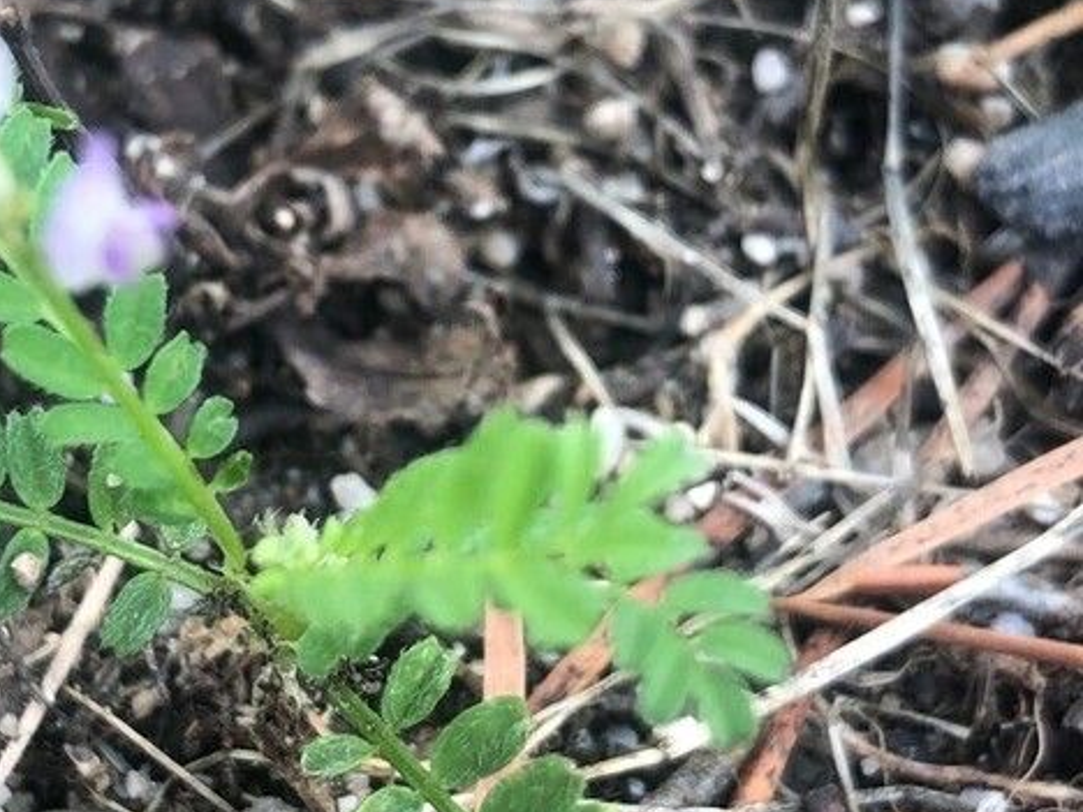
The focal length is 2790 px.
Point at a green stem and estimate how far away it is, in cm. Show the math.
Location: (128, 399)
Edge pixels: (12, 239), (246, 565)
Size in the image = √((246 - 12)² + (565 - 239)²) = 401 px
Actual size ≈ 1.7 cm
Distance = focal length · actual size / size in the image = 2790 · 1.7 / 401 = 11.8 cm
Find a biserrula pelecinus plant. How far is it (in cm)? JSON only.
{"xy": [301, 570], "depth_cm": 11.7}
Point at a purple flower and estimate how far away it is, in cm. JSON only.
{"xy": [102, 223], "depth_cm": 12.7}
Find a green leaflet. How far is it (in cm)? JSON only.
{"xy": [480, 741], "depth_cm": 12.8}
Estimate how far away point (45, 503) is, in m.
0.131
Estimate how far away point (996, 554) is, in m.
0.153
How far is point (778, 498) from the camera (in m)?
0.159
